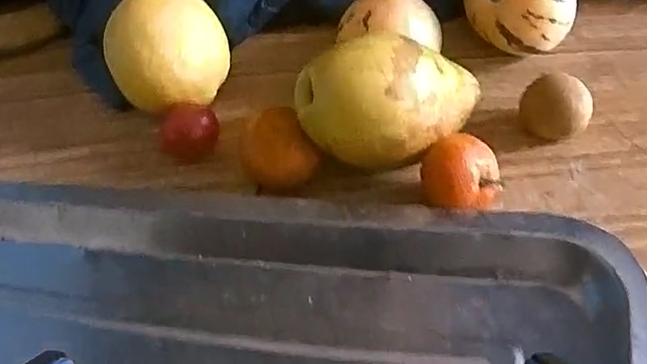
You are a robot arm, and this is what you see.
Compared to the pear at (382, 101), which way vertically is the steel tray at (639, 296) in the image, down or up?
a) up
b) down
b) down
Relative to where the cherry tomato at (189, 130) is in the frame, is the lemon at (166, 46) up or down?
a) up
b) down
a) up
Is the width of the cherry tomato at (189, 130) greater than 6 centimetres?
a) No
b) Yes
a) No
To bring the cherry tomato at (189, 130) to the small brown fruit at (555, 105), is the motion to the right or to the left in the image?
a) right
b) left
a) right
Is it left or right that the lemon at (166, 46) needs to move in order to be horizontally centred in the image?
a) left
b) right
b) right
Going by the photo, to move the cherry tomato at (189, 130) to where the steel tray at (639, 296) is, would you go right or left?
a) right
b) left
a) right
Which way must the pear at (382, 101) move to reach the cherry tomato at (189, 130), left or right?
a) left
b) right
a) left
